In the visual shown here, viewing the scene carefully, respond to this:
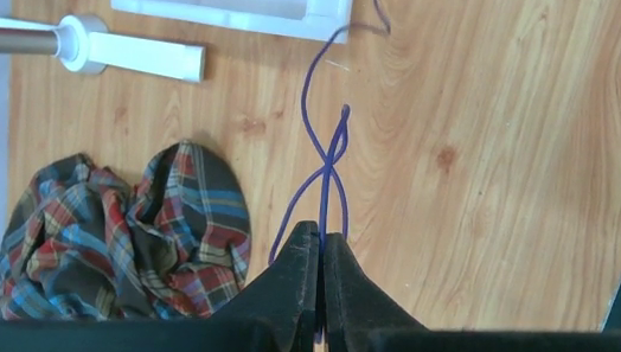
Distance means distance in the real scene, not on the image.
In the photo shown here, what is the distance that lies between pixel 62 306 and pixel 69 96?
24.3 centimetres

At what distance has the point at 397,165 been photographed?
1.152 ft

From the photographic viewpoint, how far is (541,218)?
0.300 m

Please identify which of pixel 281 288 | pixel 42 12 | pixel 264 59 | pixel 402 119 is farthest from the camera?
pixel 42 12

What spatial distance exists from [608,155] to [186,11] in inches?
10.73

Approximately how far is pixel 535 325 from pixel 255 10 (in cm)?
30.2

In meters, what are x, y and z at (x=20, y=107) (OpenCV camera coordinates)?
(-0.367, -0.087, 0.652)

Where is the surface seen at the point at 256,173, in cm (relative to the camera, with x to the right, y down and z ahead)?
(-4.5, -0.2, 42.9)

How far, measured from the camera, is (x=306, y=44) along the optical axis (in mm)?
382

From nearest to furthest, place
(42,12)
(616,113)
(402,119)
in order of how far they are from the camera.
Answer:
1. (616,113)
2. (402,119)
3. (42,12)

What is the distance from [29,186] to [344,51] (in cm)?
45.1

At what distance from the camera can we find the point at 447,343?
0.034m

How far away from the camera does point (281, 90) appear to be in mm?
402

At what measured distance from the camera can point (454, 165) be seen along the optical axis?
0.327 metres

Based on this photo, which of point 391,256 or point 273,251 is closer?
point 391,256

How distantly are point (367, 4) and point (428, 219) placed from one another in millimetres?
152

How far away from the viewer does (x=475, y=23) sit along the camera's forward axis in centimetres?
30.6

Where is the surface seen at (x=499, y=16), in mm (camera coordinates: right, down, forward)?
(112, -95, 298)

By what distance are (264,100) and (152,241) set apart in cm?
15.8

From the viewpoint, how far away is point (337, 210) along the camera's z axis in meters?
0.387

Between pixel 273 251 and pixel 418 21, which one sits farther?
pixel 273 251

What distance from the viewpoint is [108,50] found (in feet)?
1.618

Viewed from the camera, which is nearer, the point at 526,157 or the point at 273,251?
the point at 526,157
